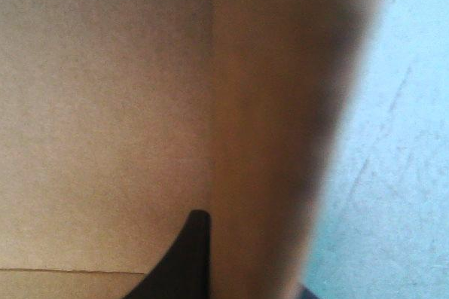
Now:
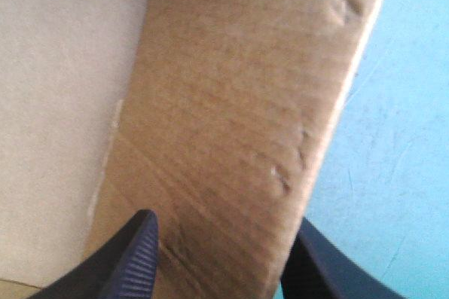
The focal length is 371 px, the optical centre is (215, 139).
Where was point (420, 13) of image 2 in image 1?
out of view
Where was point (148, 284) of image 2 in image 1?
on the gripper
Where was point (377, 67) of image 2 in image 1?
out of view
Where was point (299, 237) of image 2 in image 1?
on the gripper
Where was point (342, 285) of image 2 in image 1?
on the gripper
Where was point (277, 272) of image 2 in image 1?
moved
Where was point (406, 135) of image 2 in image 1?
out of view
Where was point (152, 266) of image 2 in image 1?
on the gripper
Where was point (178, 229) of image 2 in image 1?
moved
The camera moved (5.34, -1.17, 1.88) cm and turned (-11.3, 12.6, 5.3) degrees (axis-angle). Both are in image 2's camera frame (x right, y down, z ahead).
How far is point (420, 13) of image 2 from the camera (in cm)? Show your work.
Match in image 1: out of view, so can't triangulate
Depth by eye ≈ 19.2 cm
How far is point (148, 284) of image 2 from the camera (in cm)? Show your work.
Match in image 1: it moves with the camera, so can't triangulate
Depth by eye ≈ 10.8 cm
